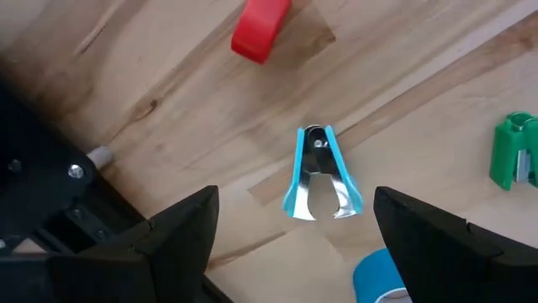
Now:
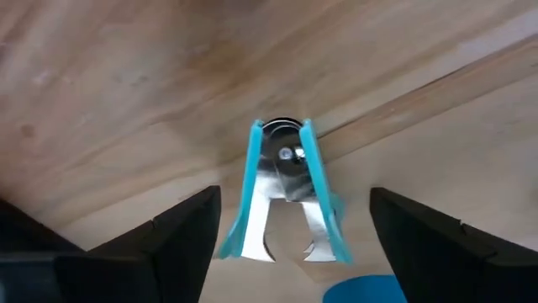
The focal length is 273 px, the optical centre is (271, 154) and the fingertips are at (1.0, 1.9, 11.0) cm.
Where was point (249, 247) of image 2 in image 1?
[298, 210]
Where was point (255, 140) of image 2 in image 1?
[300, 137]
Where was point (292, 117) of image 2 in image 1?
[321, 124]
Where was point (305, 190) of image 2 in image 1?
[332, 167]
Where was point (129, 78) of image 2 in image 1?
[227, 110]
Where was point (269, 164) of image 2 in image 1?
[309, 151]
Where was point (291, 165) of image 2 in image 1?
[321, 151]
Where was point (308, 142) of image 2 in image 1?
[331, 139]
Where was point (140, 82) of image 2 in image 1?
[233, 111]
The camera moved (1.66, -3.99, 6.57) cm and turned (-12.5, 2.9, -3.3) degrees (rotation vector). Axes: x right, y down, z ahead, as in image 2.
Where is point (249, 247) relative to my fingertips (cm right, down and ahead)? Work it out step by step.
In image 1: (298, 210)
Lens distortion: small
Corrected for the turn = (298, 210) rotated by (12.5, -2.9, 3.3) degrees = (282, 151)
Disparity in y = 151 - 247 = -96 px
Pixels from centre = 151 - 154 = -3 px
Depth = (focal length * move down - pixels from centre * move ahead) / disparity = (273 * (-3.99) - (-3) * 6.57) / (-96) = (-1089.27 - (-19.71)) / (-96) = -1069.56 / (-96) = 11.1 cm
Right of the camera = (x - centre x) * depth / focal length = (249 - 271) * 11.1 / 273 = -0.9 cm
Down from the camera = (y - centre y) * depth / focal length = (247 - 154) * 11.1 / 273 = 3.8 cm
From the fingertips = (right, down, depth) - fingertips = (-0.9, 3.8, 11.1) - (1.0, 1.9, 11.0) = (-1.9, 1.9, 0.1) cm
Would closing now pinch that exact spot? maybe
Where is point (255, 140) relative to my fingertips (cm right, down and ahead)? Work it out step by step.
In image 1: (300, 137)
Lens distortion: small
Corrected for the turn = (300, 137) rotated by (12.5, -2.9, 3.3) degrees = (290, 77)
Disparity in y = 77 - 140 = -63 px
Pixels from centre = 77 - 154 = -77 px
Depth = (focal length * move down - pixels from centre * move ahead) / disparity = (273 * (-3.99) - (-77) * 6.57) / (-63) = (-1089.27 - (-505.89)) / (-63) = -583.38 / (-63) = 9.3 cm
Right of the camera = (x - centre x) * depth / focal length = (255 - 271) * 9.3 / 273 = -0.5 cm
Down from the camera = (y - centre y) * depth / focal length = (140 - 154) * 9.3 / 273 = -0.5 cm
From the fingertips = (right, down, depth) - fingertips = (-0.5, -0.5, 9.3) - (1.0, 1.9, 11.0) = (-1.5, -2.4, -1.7) cm
Would closing now pinch that exact spot? no
